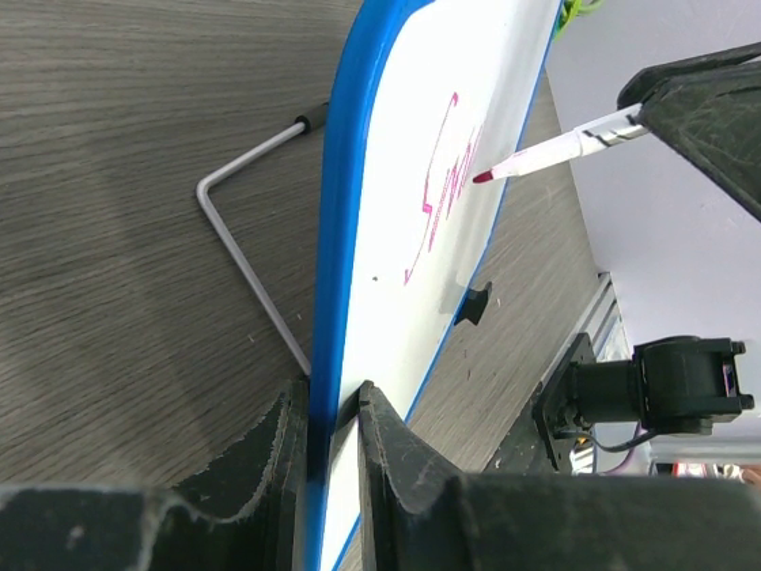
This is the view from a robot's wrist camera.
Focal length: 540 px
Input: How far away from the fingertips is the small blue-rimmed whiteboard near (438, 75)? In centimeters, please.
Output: 8.4
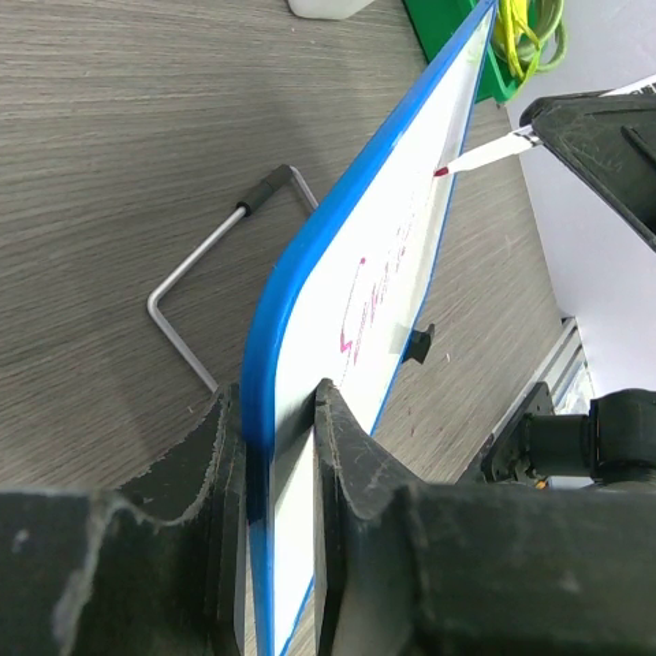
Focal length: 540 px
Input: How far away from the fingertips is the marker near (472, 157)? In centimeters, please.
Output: 16.2
